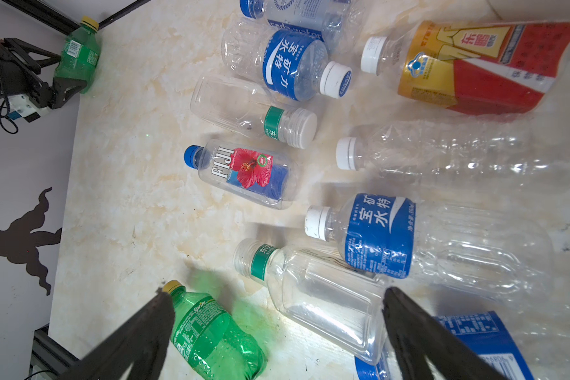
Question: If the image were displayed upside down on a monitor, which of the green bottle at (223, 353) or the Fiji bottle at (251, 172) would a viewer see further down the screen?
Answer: The Fiji bottle.

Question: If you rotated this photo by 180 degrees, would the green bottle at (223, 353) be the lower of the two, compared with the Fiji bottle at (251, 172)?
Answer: No.

